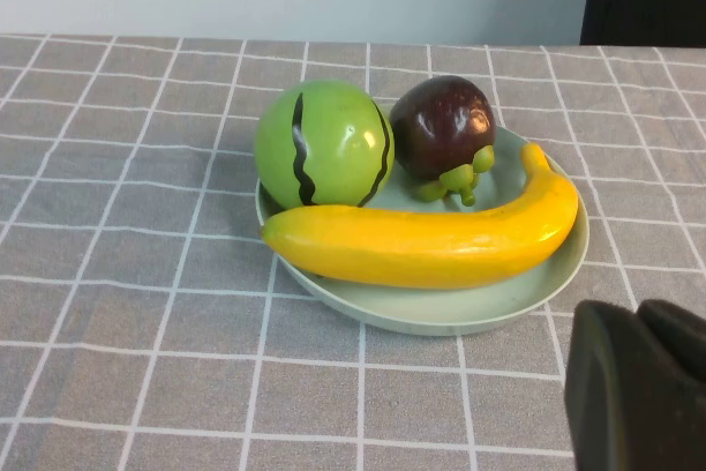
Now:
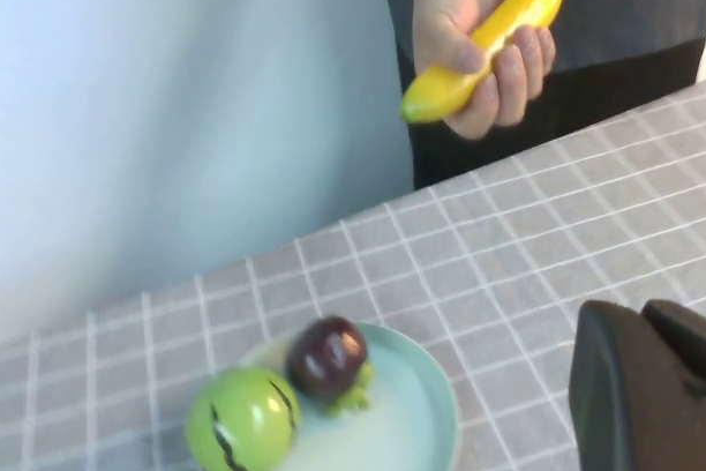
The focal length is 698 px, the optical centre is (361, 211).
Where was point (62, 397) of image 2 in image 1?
[123, 96]
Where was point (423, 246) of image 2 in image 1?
[577, 91]
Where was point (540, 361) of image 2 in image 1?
[698, 233]
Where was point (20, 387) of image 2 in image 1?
[81, 74]
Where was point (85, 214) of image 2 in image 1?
out of view
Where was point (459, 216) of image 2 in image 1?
[628, 79]
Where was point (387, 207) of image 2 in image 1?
[542, 48]
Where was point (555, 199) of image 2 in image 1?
out of view
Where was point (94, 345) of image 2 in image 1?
[174, 65]
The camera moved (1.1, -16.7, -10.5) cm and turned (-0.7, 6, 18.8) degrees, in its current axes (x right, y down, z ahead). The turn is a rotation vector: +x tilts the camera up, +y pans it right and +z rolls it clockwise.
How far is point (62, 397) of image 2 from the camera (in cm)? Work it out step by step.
Match in image 1: (123, 96)
Lens distortion: small
Without the rotation = (123, 96) rotated by (0.7, -6, -18.8) degrees = (11, 181)
Disparity in y = 181 - 397 = -216 px
Pixels from centre = 181 - 211 = -30 px
Depth = (focal length × move down - pixels from centre × move ahead) / disparity = (698 × (-16.7) - (-30) × (-10.5)) / (-216) = (-11656.6 - 315) / (-216) = -11971.6 / (-216) = 55.4 cm
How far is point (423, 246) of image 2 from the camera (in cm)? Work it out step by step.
Match in image 1: (577, 91)
Lens distortion: small
Without the rotation = (577, 91) rotated by (0.7, -6, -18.8) degrees = (451, 35)
Disparity in y = 35 - 246 = -211 px
Pixels from centre = 35 - 211 = -176 px
Depth = (focal length × move down - pixels from centre × move ahead) / disparity = (698 × (-16.7) - (-176) × (-10.5)) / (-211) = (-11656.6 - 1848) / (-211) = -13504.6 / (-211) = 64.0 cm
